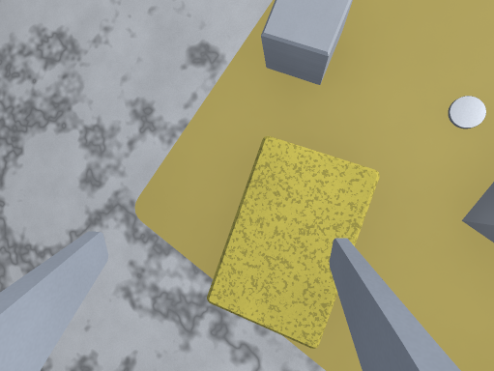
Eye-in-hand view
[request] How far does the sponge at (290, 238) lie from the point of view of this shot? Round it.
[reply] 14 cm
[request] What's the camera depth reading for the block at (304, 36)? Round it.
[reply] 14 cm
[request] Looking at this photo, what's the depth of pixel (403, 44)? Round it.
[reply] 16 cm
